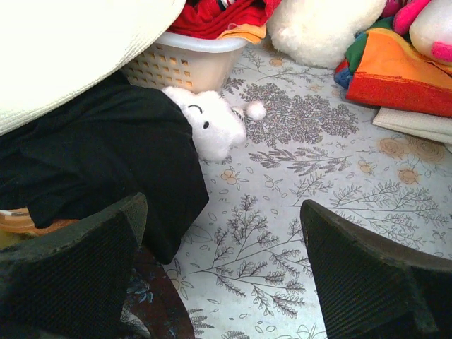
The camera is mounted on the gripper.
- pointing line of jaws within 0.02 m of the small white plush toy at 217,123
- nope
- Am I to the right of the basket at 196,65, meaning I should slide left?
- yep
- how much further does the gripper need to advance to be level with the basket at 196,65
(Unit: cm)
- about 13.0 cm
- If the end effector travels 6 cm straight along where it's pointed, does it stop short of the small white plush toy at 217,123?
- yep
